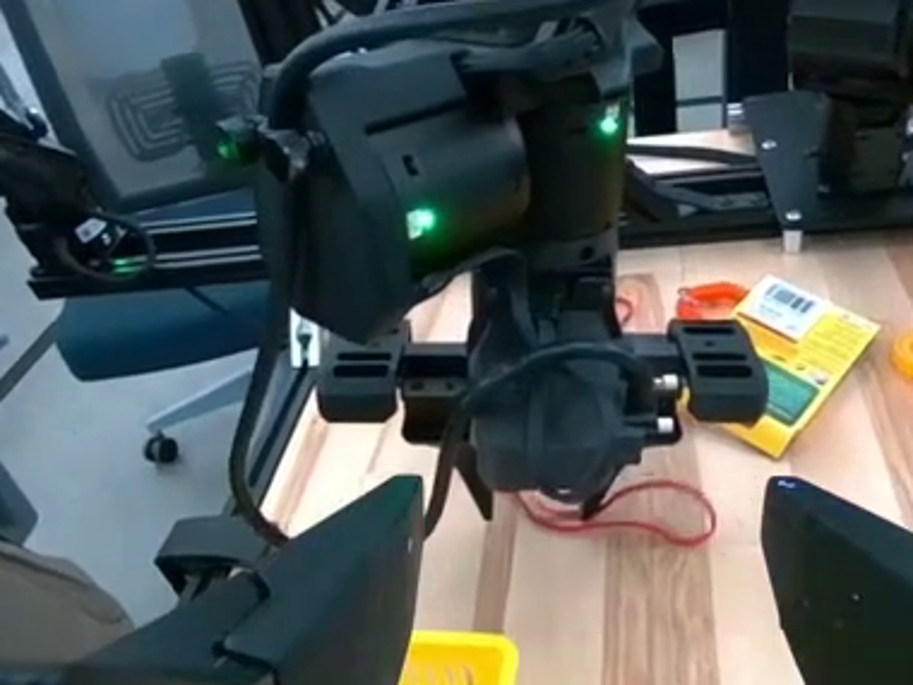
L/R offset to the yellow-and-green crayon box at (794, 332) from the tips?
right: 14.1 cm

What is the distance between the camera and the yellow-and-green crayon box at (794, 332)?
43.3 cm

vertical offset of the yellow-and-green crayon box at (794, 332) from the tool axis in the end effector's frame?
down: 7.6 cm

